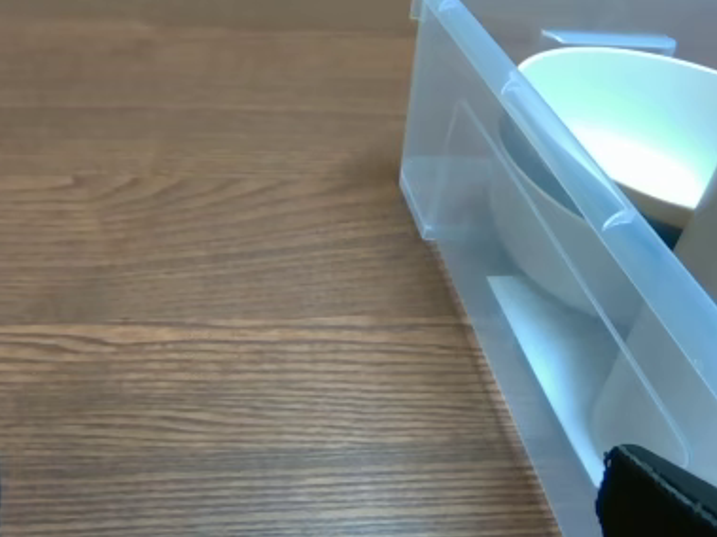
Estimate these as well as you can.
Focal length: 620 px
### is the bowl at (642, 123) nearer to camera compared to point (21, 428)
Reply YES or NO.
NO

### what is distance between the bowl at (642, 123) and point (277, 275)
about 24.0 centimeters

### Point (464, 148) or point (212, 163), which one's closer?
point (464, 148)

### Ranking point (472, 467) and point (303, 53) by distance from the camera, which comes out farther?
point (303, 53)

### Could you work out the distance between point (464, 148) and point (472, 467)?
about 14.7 centimeters

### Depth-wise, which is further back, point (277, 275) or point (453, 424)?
point (277, 275)

